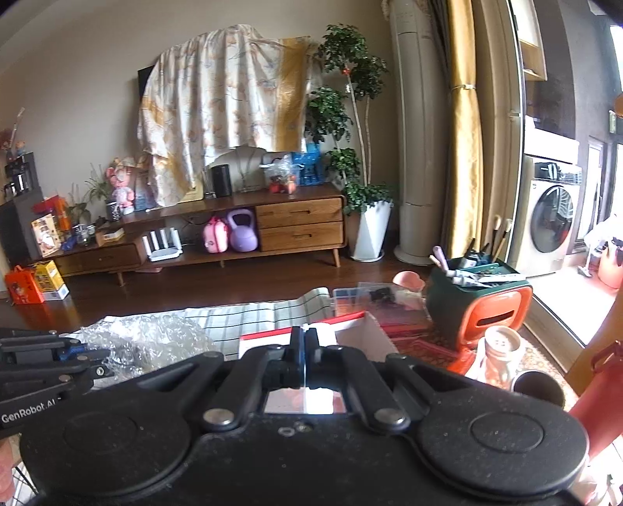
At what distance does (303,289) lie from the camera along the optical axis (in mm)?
1702

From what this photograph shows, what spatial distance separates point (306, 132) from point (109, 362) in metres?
1.731

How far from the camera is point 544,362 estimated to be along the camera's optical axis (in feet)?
1.359

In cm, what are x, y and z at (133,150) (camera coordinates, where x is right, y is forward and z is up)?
(-124.5, 171.3, 82.9)

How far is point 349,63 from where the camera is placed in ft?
4.637

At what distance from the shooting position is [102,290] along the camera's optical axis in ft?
5.954

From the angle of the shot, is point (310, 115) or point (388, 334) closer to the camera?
point (388, 334)

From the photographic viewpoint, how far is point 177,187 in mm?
1793

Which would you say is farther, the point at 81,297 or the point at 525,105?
the point at 81,297

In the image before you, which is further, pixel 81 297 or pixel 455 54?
pixel 81 297

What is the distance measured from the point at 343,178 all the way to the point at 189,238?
1.175 m

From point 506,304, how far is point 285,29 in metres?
1.933

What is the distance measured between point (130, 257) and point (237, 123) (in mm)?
1148

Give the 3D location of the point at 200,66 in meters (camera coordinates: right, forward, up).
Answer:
(-0.660, 1.428, 1.249)

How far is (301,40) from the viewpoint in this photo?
56.81 inches

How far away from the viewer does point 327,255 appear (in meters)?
1.996

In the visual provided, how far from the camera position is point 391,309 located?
1.837 ft
